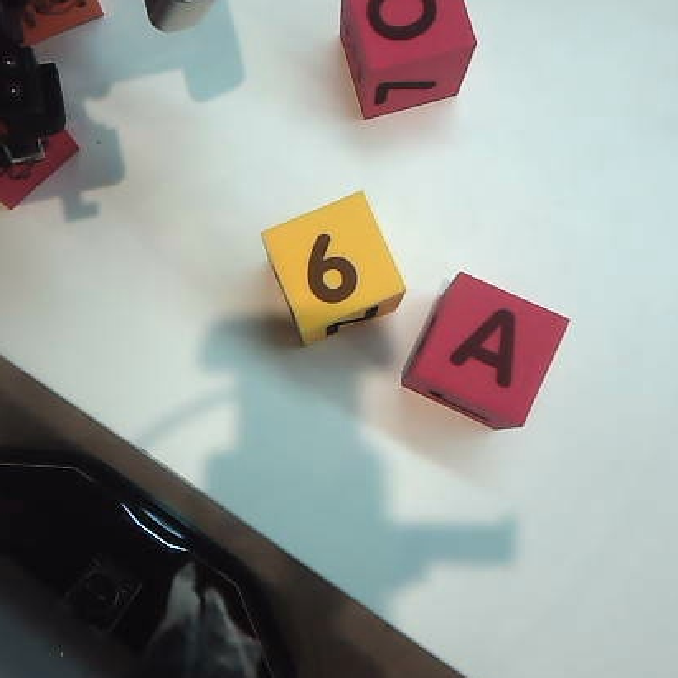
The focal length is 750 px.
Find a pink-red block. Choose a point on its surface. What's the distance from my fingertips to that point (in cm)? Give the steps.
Where the fingertips would meet: pixel (200, 617), depth ≈ 9.6 cm
Pink-red block: pixel (489, 343), depth ≈ 32.1 cm
Forward = object depth - fingertip depth = 32.1 - 9.6 = 22.5 cm
Right of the fingertips ≈ 10.3 cm
Down from the fingertips ≈ -2.9 cm
Straight-line distance = √(forward² + right² + down²) = √(22.5² + 10.3² + (-2.9)²) = 24.9 cm
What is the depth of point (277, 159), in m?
0.40
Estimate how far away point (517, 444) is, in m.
0.36
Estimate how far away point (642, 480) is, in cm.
35.7
